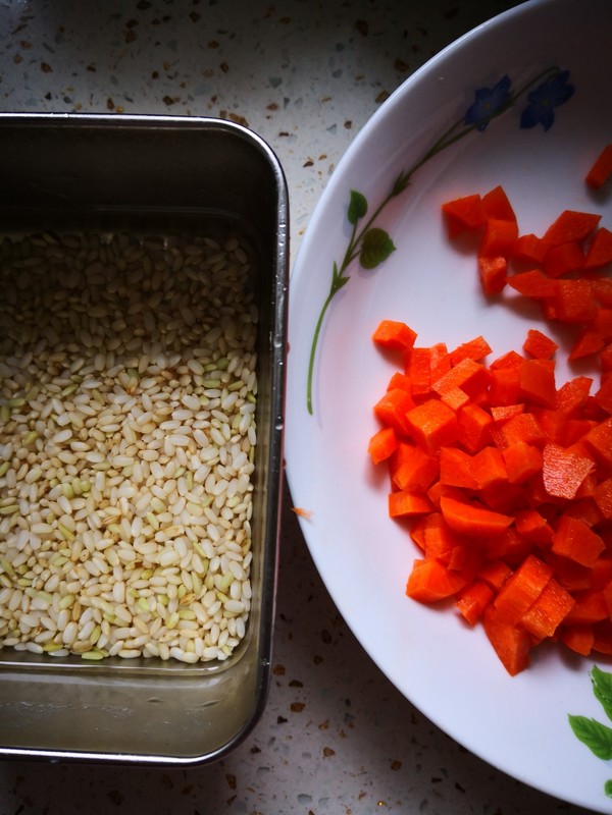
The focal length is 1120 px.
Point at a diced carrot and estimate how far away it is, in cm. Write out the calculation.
Pixel: (472, 519)
Edges: (441, 508), (506, 528)
Size in pixels = √((506 - 441)² + (528 - 508)²) = 68 px
True size ≈ 1.8 cm
Distance from the camera = focal length · true size / size in pixels = 1120 · 1.8 / 68 = 29.6 cm
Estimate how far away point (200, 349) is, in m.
0.317
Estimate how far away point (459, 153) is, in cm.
31.8
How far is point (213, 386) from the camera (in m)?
0.315
